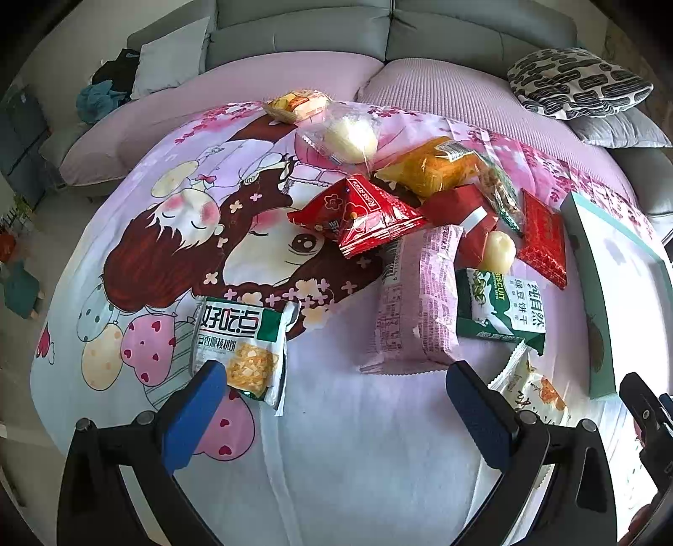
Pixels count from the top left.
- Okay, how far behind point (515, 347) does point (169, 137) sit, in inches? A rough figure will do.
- 7 in
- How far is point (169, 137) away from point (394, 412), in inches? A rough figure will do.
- 19 in
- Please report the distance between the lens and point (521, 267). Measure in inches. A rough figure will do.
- 7 in
